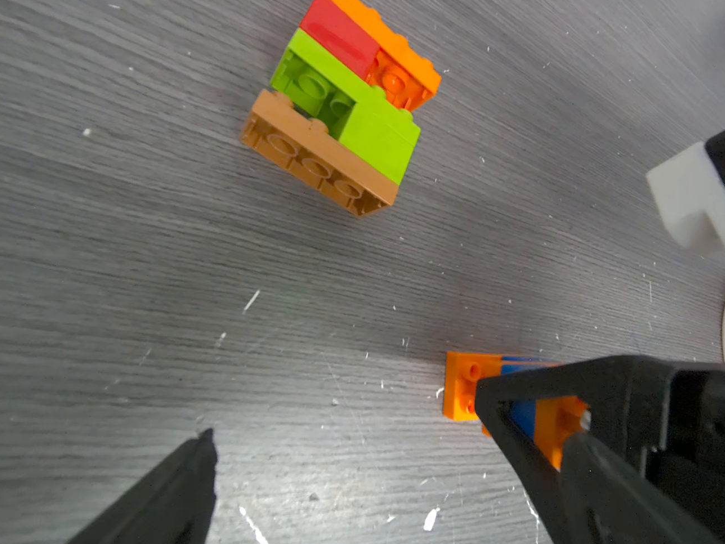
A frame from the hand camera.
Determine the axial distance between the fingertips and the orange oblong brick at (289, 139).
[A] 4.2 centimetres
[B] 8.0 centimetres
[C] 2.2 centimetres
B
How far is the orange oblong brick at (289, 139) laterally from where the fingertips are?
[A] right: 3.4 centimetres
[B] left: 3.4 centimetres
B
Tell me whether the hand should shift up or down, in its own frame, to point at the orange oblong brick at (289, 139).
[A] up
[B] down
A
